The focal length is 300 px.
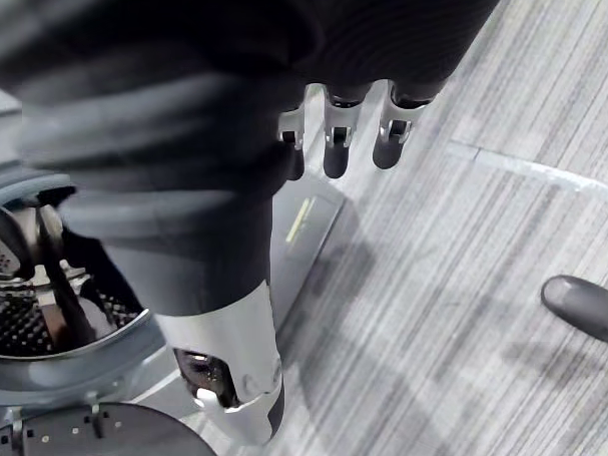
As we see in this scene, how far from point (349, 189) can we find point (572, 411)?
52.9cm

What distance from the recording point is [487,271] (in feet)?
1.698

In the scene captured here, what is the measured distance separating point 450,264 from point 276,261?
32.1 centimetres

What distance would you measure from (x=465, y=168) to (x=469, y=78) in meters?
0.180

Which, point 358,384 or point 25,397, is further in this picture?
point 358,384

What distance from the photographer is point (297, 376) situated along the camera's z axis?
0.666 metres

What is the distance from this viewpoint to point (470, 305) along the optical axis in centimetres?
51.9

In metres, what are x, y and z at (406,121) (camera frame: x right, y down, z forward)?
(0.048, -0.050, 0.145)

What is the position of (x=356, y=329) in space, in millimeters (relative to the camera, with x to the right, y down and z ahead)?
(107, 208, 615)

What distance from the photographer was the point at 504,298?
0.496 m

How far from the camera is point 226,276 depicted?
52 mm

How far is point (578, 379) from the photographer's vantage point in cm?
42.8

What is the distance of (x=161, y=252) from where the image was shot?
0.161ft

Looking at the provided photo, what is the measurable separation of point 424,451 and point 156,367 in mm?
474

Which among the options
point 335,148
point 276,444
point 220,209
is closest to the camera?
point 220,209

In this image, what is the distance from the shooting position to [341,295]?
650 millimetres

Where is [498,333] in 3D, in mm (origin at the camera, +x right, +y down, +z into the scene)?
(318, 172, 490)

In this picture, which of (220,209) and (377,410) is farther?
(377,410)

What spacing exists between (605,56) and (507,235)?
1.055ft

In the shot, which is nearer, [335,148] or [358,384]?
[335,148]

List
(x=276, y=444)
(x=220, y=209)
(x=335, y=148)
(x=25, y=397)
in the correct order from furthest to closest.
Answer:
(x=276, y=444)
(x=25, y=397)
(x=335, y=148)
(x=220, y=209)

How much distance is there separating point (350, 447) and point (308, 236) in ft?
1.382

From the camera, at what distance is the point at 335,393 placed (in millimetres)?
611
